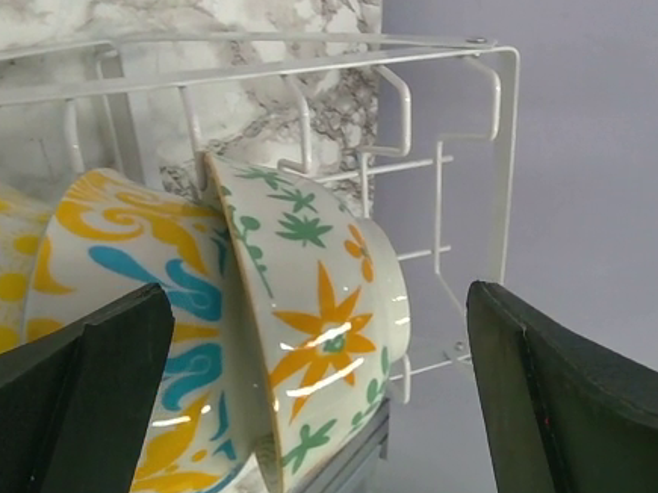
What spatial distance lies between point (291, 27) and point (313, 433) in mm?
347

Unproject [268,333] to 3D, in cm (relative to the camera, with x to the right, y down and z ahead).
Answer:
(-1.5, 2.2, 15.4)

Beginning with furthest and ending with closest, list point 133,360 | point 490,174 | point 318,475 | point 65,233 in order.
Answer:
point 318,475 → point 490,174 → point 65,233 → point 133,360

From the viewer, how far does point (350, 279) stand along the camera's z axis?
6.83 inches

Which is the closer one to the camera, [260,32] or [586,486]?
[586,486]

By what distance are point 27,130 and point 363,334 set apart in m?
0.208

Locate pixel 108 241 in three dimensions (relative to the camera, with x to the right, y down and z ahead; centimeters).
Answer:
(-5.7, -0.1, 15.4)

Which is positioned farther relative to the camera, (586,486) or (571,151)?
(571,151)

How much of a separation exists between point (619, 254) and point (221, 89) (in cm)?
39.7

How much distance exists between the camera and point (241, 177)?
177 mm

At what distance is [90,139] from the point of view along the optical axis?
316 millimetres

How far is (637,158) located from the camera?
51.6cm

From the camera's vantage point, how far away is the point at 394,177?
625 millimetres

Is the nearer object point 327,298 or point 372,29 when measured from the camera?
point 327,298

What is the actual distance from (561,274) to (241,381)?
49.4 centimetres

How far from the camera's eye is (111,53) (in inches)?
11.75

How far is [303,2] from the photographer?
0.444m

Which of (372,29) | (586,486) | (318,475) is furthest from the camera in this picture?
(318,475)

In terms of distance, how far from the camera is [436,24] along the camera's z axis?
0.566m

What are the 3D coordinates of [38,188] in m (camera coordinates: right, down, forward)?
(-0.145, -0.029, 0.297)

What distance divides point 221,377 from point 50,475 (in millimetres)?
68

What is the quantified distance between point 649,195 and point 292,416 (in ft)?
1.563

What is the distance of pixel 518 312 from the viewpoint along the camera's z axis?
0.118m
